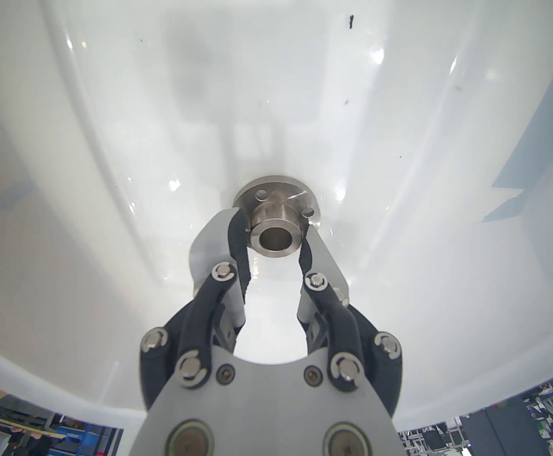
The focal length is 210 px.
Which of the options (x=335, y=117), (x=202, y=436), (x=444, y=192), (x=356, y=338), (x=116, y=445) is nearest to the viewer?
(x=202, y=436)

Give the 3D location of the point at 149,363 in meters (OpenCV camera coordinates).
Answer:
(-0.039, 0.043, 0.064)

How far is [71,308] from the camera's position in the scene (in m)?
0.138

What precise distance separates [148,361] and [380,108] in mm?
141

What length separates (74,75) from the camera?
0.084 m

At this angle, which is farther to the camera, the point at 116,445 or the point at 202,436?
the point at 116,445

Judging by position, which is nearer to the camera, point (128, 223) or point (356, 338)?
point (356, 338)

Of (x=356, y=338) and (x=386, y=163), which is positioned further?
(x=386, y=163)

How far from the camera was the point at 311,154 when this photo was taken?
0.111 m

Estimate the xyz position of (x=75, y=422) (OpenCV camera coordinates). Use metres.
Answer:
(-3.276, 3.212, 3.018)

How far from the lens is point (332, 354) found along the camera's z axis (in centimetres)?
6.3

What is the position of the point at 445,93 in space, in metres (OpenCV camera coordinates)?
(0.084, -0.066, 0.091)

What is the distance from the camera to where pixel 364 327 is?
7.9 centimetres

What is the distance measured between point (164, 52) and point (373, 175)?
11.8 centimetres

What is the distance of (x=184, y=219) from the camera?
5.39 inches

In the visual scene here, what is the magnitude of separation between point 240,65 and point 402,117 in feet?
0.265

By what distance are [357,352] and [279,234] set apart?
0.074 m

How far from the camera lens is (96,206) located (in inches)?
5.08

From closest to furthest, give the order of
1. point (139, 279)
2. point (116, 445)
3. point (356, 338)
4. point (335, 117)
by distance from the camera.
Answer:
point (356, 338) < point (335, 117) < point (139, 279) < point (116, 445)

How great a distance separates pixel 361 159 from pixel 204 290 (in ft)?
0.340

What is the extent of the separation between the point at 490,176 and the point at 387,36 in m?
0.108

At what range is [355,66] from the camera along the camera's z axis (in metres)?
0.086

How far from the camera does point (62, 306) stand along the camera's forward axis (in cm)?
13.2
